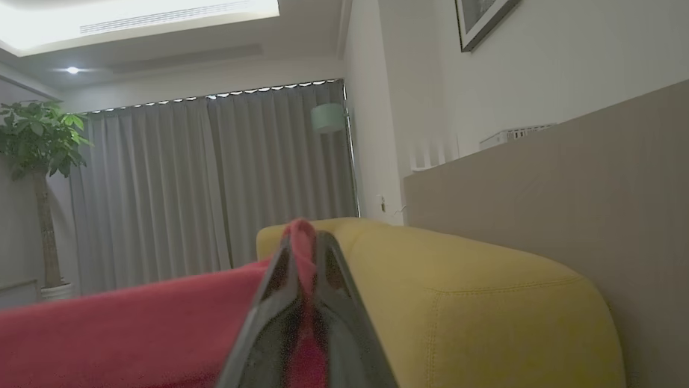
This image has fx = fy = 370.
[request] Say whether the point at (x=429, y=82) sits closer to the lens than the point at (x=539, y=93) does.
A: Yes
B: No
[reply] B
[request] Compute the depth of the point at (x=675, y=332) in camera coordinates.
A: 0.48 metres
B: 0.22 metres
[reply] A
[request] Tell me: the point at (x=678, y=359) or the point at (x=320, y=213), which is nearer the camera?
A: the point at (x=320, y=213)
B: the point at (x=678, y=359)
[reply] B
